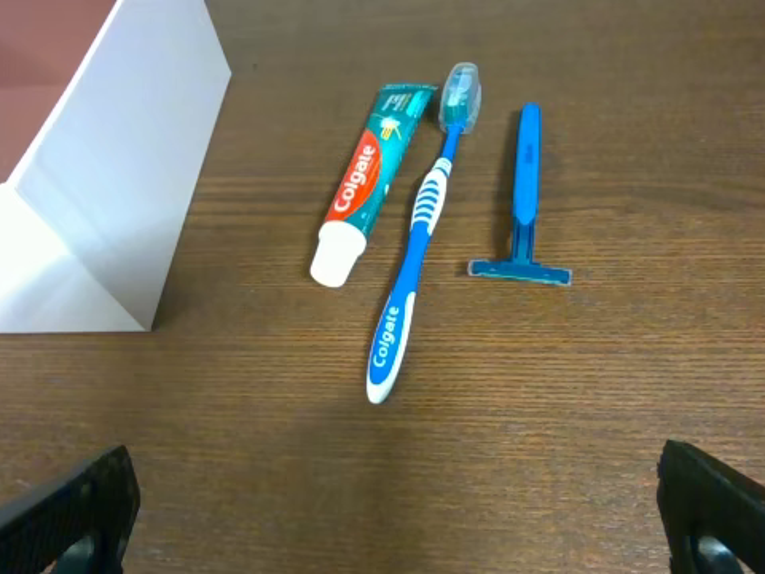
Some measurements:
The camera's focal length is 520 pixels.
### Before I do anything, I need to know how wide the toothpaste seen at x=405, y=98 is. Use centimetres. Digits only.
2.2

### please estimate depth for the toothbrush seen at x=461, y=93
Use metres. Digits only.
0.270

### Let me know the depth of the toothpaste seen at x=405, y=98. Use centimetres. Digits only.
28.7

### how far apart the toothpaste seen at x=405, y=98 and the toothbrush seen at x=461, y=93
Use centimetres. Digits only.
3.3

